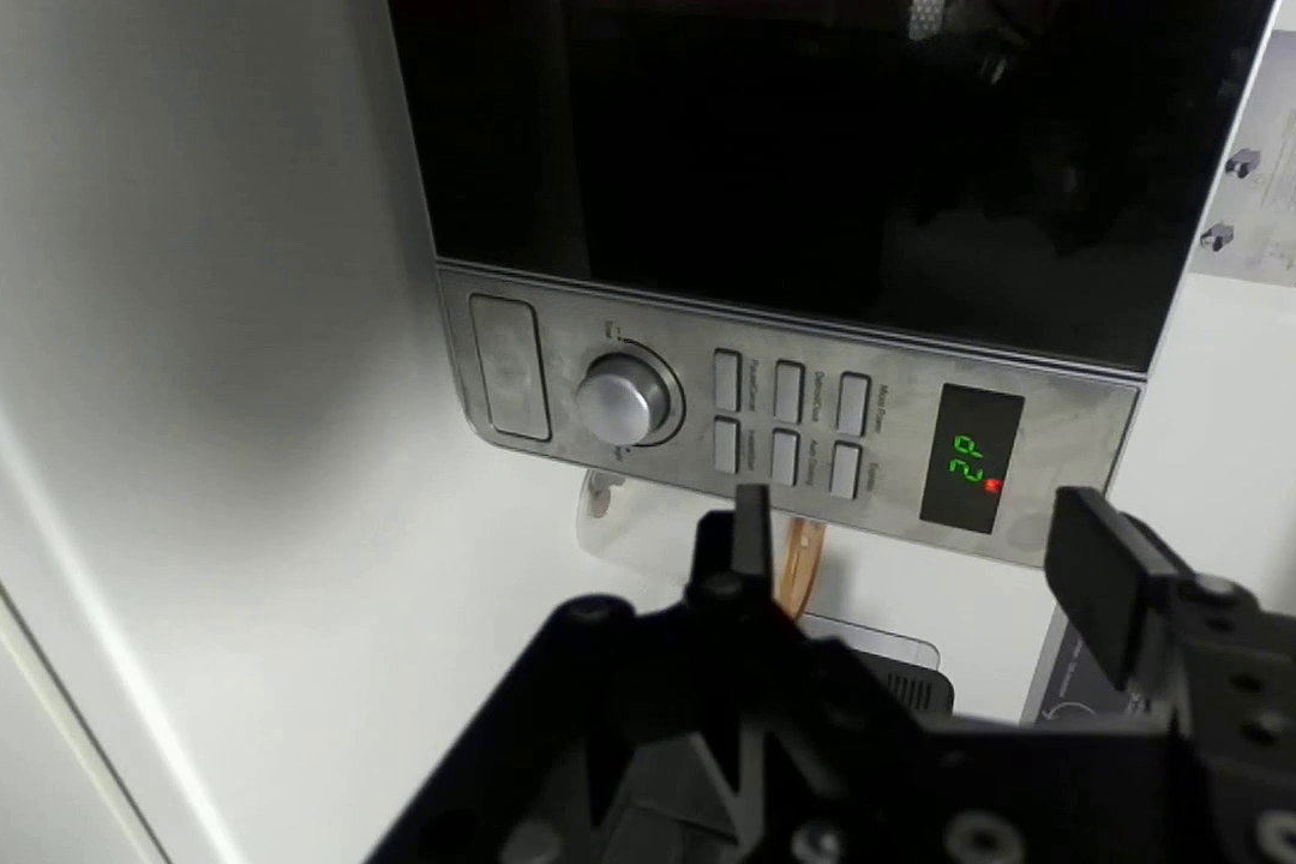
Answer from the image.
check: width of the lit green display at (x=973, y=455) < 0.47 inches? No.
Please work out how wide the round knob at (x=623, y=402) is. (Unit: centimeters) The round knob at (x=623, y=402): about 3.3 centimeters.
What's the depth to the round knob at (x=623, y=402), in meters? Close to 0.307 meters.
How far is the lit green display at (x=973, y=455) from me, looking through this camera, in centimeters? Approximately 27.6 centimeters.
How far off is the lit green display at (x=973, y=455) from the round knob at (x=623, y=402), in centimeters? Roughly 12.0 centimeters in a straight line.
